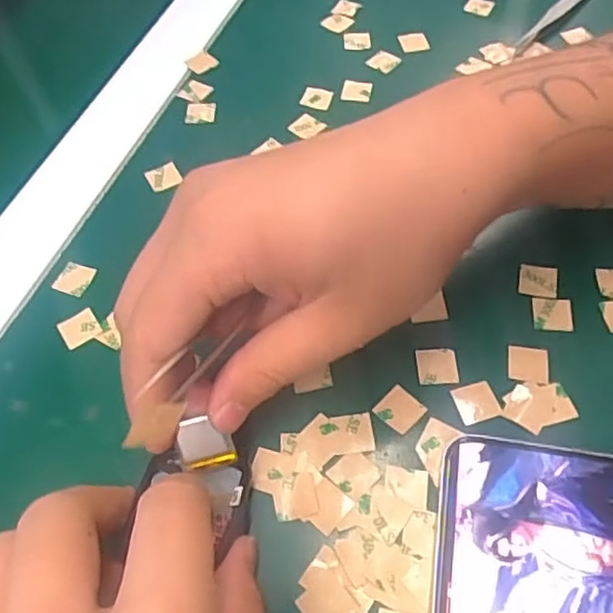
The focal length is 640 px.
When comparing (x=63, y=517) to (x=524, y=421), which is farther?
(x=524, y=421)

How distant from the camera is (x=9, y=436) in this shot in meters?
0.242

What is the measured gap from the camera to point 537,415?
0.239 metres

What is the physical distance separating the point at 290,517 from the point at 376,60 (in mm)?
258

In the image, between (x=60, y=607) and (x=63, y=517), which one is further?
(x=63, y=517)

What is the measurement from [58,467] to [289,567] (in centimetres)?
9.2

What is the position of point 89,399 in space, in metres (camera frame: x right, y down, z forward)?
(-0.084, 0.036, 0.250)

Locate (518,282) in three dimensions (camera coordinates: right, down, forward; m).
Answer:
(0.091, -0.010, 0.274)

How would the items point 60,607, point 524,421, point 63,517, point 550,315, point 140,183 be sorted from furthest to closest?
point 140,183 → point 550,315 → point 524,421 → point 63,517 → point 60,607

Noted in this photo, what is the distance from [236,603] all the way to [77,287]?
0.156 metres

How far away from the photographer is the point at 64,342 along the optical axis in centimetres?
26.5

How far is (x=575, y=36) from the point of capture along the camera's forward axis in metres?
0.374

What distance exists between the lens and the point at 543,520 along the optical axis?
8.29 inches

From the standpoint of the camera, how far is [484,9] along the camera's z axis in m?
0.389

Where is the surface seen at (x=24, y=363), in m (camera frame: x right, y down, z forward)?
(-0.114, 0.023, 0.260)

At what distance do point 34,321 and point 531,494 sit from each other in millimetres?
207

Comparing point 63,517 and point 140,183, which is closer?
point 63,517

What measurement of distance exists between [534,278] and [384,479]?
0.364 feet

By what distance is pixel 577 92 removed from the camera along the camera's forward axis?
0.678 feet

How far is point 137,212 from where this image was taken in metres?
0.308

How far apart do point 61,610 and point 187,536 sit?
1.24 inches

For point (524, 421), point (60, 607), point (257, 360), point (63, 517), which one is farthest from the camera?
point (524, 421)

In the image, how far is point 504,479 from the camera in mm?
219
